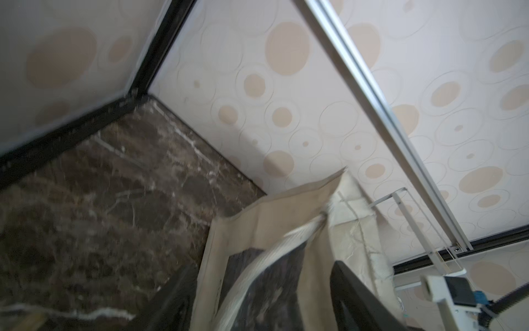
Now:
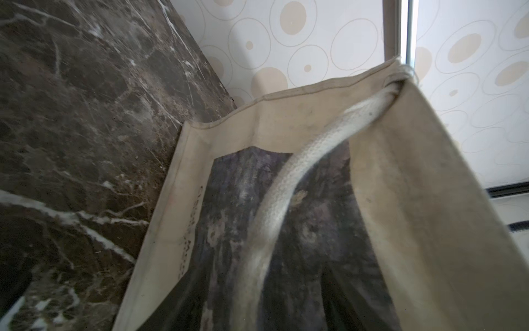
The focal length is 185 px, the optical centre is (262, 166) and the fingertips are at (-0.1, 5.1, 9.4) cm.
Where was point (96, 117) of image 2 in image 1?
[153, 243]
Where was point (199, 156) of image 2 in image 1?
[221, 249]
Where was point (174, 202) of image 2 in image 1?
[204, 292]
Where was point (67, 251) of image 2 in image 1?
out of view
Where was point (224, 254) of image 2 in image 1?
out of view
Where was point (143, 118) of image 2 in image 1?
[181, 231]
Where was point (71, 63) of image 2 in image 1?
[140, 214]
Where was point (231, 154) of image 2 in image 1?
[239, 254]
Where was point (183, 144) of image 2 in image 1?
[211, 240]
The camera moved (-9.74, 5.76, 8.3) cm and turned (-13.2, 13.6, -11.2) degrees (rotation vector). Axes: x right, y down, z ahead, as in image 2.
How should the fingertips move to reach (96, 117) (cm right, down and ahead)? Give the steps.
In image 1: (153, 243)
Lens distortion: small, but non-square pixels can throw off triangulation
Estimated depth ≈ 19.5 cm
Right of the camera ≈ -17.5 cm
Down from the camera ≈ -4.9 cm
From the fingertips = (right, down, depth) - fingertips = (-17.5, -4.9, 19.5) - (-0.1, 5.1, 9.4) = (-17.4, -10.0, 10.1) cm
Is that point where the fingertips would close? no
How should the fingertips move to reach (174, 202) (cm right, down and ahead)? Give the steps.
In image 1: (204, 292)
Lens distortion: small
Without the rotation = (204, 292) rotated by (13.2, -13.6, 11.2) degrees = (141, 231)
Shift in x = 141 - 174 = -33 px
Pixels from centre = 141 - 262 = -121 px
Depth = (focal length * move right - pixels from centre * move ahead) / shift = (185 * (-9.74) - (-121) * 8.3) / (-33) = (-1801.9 - (-1004.3)) / (-33) = -797.6 / (-33) = 24.2 cm
Right of the camera ≈ -11.4 cm
Down from the camera ≈ 4.4 cm
From the fingertips = (right, down, depth) - fingertips = (-11.4, 4.4, 24.2) - (-0.1, 5.1, 9.4) = (-11.3, -0.7, 14.8) cm
Is that point where the fingertips would close? no
